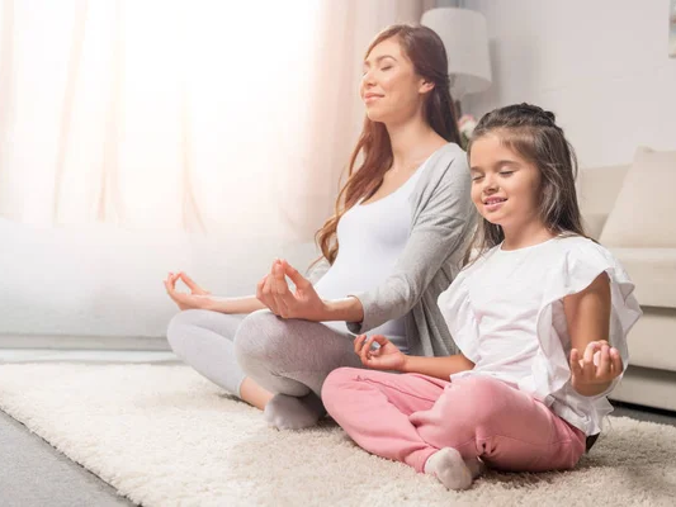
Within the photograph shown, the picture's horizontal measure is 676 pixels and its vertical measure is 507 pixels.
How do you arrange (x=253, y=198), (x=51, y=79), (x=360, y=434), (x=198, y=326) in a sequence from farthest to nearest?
(x=253, y=198)
(x=51, y=79)
(x=198, y=326)
(x=360, y=434)

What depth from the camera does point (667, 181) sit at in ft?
7.69

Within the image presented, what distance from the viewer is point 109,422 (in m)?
1.31

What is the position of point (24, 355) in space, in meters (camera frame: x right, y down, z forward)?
(-1.04, 0.34, 2.45)

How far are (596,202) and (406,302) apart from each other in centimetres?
174

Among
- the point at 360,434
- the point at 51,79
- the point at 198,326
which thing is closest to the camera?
the point at 360,434

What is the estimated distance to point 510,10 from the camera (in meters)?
3.51

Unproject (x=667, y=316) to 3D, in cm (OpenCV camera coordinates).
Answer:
(80, 15, 174)

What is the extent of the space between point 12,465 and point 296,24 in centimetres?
248

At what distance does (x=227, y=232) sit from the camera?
9.87ft

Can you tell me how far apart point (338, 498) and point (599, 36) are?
9.10 ft

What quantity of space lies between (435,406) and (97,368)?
137 cm

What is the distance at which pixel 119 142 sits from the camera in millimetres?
2741

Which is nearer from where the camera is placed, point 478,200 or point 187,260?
point 478,200

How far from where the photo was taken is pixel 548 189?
3.61 ft

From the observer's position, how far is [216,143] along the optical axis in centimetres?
297

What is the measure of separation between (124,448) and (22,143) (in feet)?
5.80

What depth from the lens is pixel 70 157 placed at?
2.65m

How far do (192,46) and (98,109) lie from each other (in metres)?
0.47

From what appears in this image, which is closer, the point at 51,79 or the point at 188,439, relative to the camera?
the point at 188,439

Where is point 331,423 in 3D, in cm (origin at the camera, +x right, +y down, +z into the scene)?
(-1, 32, 135)

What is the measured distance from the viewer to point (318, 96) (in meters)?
3.24

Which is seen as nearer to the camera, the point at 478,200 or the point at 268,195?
the point at 478,200
